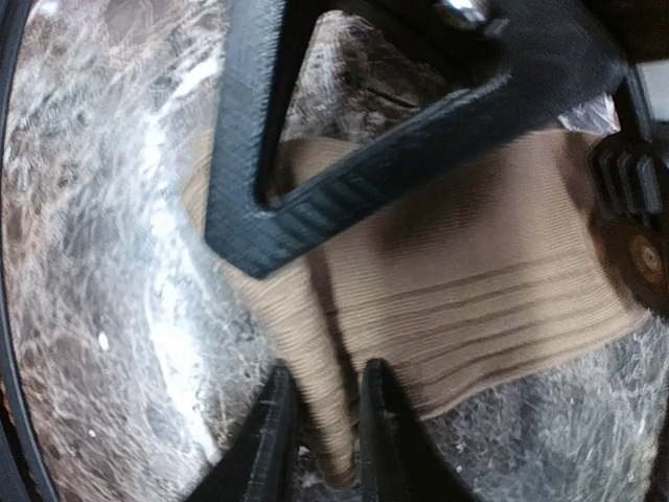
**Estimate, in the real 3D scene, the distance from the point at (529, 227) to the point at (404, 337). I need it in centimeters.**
5.3

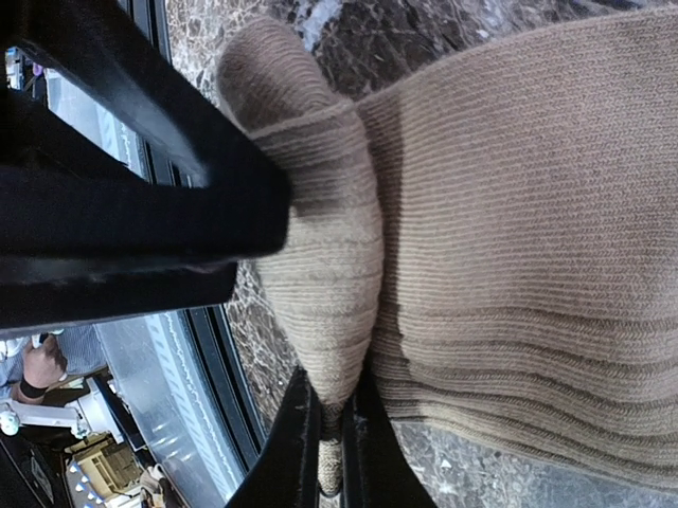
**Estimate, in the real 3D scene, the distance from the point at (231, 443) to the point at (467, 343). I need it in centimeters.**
19.7

